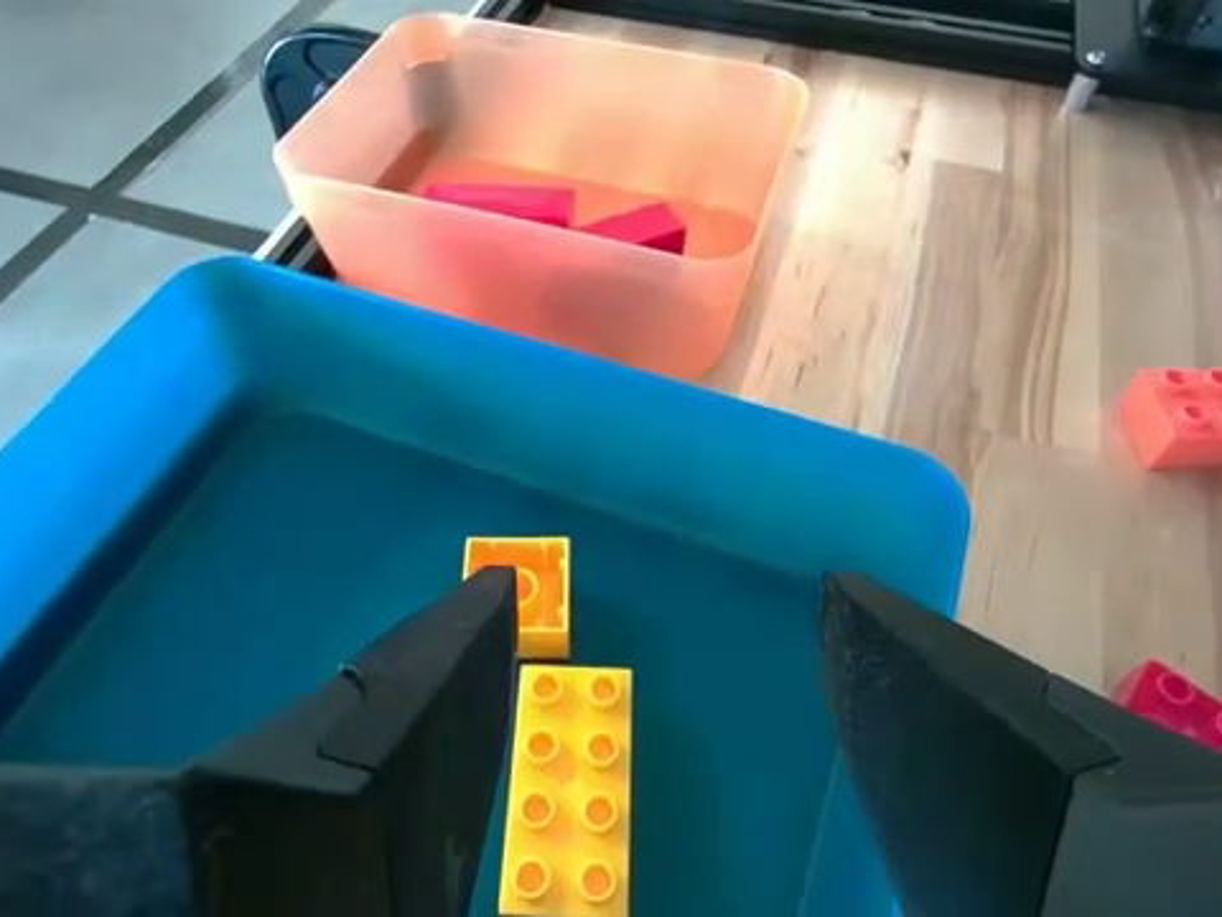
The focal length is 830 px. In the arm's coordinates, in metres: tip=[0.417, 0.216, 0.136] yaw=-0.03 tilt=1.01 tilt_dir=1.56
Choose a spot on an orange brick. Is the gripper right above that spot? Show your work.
Orange brick: at (1207, 419)
Where the gripper would land: (664, 864)
Gap right in the picture ≈ 0.194 m
Gap up in the picture ≈ 0.135 m
Picture right, in the arm's axes = (cos(yaw), sin(yaw)) = (cos(-0.03), sin(-0.03)) = (1.000, -0.030)
Picture up, in the arm's axes = (-sin(yaw), cos(yaw)) = (0.030, 1.000)
Move = gap right * picture right + gap up * picture up = 0.194 * (1.000, -0.030) + 0.135 * (0.030, 1.000) = (0.198, 0.129) m
New position = tip + move = (0.417, 0.216) + (0.198, 0.129) = (0.615, 0.345) m
Distance to move = sqrt(0.198^2 + 0.129^2) = 0.236 m
Lined up (within 0.02 m)? 0.236 >= 0.02, so no
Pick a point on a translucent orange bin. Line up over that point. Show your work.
Translucent orange bin: at (495, 103)
Where the gripper would land: (664, 864)
Gap right in the picture ≈ -0.066 m
Gap up in the picture ≈ 0.322 m
Picture right, in the arm's axes = (cos(yaw), sin(yaw)) = (cos(-0.03), sin(-0.03)) = (1.000, -0.030)
Picture up, in the arm's axes = (-sin(yaw), cos(yaw)) = (0.030, 1.000)
Move = gap right * picture right + gap up * picture up = -0.066 * (1.000, -0.030) + 0.322 * (0.030, 1.000) = (-0.056, 0.324) m
New position = tip + move = (0.417, 0.216) + (-0.056, 0.324) = (0.361, 0.540) m
Distance to move = sqrt((-0.056)^2 + 0.324^2) = 0.329 m
Lined up before the move (within 0.02 m)? 0.329 >= 0.02, so no
